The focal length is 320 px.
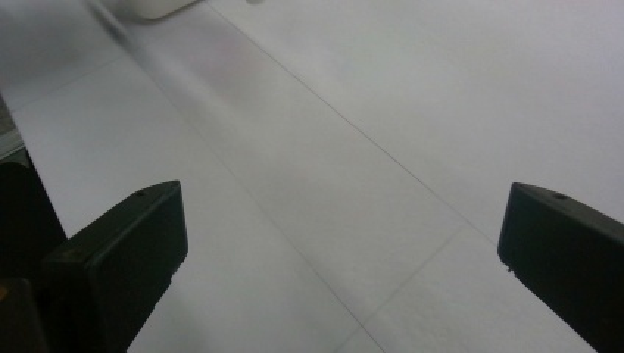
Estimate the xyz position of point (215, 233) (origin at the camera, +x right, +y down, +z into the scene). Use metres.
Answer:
(-0.061, 0.036, 0.204)

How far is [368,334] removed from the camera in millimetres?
171

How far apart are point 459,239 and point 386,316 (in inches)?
2.58

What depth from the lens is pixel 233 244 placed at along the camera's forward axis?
0.199 meters

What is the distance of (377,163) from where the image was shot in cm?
22.3

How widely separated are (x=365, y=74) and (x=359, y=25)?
0.065m

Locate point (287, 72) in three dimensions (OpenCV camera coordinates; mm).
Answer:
(-20, -90, 273)

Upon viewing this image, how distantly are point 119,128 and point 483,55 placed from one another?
0.306m

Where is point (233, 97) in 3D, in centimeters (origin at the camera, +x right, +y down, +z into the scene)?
(-6.3, -6.5, 26.2)

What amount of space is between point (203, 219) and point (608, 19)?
38.0cm

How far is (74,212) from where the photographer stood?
21.6 cm

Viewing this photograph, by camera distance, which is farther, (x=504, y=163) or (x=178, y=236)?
(x=504, y=163)

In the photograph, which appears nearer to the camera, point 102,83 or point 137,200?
point 137,200

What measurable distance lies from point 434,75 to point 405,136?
0.227 ft

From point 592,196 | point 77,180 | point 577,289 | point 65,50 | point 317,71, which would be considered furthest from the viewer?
point 65,50

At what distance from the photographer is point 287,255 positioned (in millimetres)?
194

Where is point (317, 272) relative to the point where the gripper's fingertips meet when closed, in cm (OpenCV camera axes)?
(-0.5, 4.8, 7.6)

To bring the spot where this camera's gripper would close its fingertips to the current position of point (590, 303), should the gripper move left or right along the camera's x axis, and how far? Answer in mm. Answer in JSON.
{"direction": "right", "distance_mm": 50}

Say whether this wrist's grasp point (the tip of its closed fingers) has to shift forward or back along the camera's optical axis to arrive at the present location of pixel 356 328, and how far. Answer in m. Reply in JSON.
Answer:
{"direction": "forward", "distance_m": 0.060}

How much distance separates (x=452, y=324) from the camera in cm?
17.1

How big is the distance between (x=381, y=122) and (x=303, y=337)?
15.6 centimetres

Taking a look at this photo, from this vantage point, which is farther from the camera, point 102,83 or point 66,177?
point 102,83

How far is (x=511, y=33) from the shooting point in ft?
0.927

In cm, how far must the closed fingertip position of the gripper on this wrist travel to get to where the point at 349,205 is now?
9.8

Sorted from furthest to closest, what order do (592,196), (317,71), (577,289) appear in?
1. (317,71)
2. (592,196)
3. (577,289)

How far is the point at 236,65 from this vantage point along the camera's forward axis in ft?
0.923

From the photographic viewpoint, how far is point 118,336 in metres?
0.062
